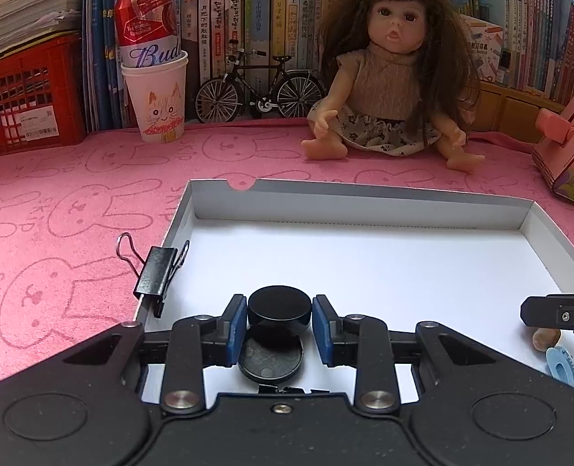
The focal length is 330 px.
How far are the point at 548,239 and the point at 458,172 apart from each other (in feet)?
0.491

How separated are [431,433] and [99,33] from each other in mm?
460

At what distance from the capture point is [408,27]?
11.23 inches

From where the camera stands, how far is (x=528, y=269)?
22.1cm

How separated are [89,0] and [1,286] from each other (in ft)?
1.117

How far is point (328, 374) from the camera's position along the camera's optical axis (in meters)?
0.156

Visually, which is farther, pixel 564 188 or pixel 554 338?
pixel 564 188

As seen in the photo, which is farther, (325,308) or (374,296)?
(374,296)

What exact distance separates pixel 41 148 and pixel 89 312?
32.0 cm

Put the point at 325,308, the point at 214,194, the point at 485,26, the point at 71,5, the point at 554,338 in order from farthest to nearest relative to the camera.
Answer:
the point at 485,26 → the point at 71,5 → the point at 214,194 → the point at 554,338 → the point at 325,308

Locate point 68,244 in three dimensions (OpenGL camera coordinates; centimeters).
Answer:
(-16.7, -1.0, -21.6)

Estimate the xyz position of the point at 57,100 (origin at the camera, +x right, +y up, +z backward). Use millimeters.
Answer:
(-289, 165, -324)

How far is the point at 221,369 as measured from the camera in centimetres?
15.3

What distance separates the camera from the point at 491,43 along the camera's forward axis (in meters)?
0.379

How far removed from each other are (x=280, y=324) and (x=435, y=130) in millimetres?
314

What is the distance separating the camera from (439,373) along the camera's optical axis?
6.9cm

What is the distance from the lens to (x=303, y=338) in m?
0.166

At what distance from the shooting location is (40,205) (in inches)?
9.95

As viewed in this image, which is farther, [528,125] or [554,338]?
[528,125]

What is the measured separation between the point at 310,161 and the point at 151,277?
0.226 meters

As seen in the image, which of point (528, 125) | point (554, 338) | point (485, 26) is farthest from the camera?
point (528, 125)

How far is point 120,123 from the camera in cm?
38.7

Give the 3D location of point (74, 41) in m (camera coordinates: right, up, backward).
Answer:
(-0.263, 0.234, -0.301)
